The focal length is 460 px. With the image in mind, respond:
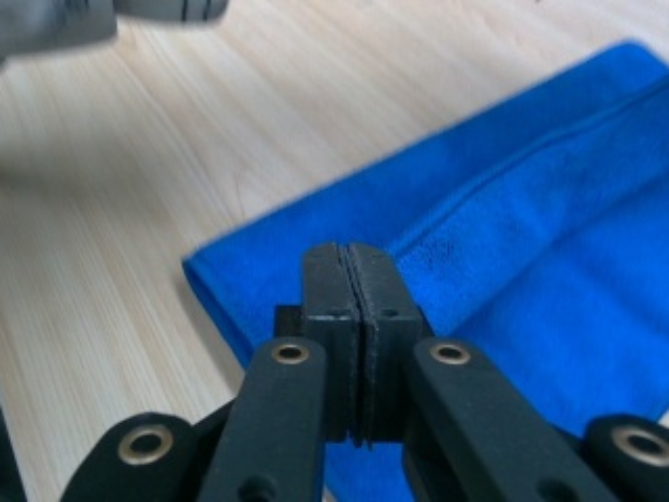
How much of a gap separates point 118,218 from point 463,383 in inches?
7.58

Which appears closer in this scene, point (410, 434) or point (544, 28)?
point (410, 434)

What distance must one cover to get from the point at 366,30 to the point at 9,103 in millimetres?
235

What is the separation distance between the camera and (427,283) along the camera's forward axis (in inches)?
7.29

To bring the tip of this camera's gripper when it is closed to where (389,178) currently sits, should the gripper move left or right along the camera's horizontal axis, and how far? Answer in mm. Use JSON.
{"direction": "right", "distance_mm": 27}

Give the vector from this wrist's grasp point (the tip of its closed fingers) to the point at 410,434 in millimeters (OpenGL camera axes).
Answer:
(12, -21, 38)

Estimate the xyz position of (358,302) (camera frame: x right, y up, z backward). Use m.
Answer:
(0.004, -0.010, -0.089)

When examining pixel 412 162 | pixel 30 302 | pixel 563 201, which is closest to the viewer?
pixel 30 302

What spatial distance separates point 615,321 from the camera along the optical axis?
0.649 ft

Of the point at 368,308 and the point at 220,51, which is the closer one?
the point at 368,308

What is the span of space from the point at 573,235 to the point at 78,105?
0.28 meters

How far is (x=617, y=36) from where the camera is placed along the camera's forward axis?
13.55 inches

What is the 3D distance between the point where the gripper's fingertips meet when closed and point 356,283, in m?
0.02

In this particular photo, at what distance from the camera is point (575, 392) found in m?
0.18

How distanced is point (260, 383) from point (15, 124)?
26.0cm

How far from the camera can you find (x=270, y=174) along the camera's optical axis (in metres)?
0.23

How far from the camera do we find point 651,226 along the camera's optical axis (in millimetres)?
232

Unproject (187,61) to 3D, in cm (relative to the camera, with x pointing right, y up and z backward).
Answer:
(-9.5, 12.2, -28.5)

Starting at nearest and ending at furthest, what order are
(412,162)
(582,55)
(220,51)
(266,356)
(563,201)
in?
(266,356), (563,201), (412,162), (220,51), (582,55)

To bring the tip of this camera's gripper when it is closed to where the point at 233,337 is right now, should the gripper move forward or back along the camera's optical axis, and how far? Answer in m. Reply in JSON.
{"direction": "forward", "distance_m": 0.066}

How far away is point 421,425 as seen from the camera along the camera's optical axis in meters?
0.07

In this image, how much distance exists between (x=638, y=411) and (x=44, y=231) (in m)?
0.26

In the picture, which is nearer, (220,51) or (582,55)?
(220,51)

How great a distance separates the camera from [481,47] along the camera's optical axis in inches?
12.67

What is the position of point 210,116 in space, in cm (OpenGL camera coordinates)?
(-7.2, 7.8, -25.7)

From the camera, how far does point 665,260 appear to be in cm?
22.0

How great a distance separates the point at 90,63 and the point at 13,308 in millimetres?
175
